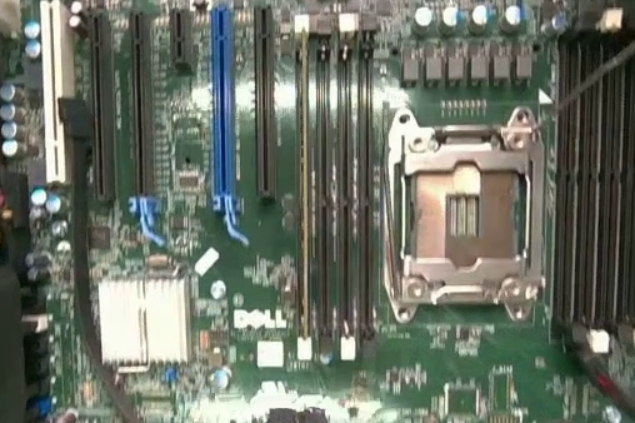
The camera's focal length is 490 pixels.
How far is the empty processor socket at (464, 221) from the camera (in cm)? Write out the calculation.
Physical size ≈ 8.5 cm
Endpoints: (463, 126), (465, 302)
Size in pixels = √((465 − 463)² + (302 − 126)²) = 176 px
Depth = focal length × physical size / size in pixels = 490 × 8.5 / 176 = 23.7 cm
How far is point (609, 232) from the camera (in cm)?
23.4
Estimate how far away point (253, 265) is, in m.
0.25
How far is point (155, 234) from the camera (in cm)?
25.2
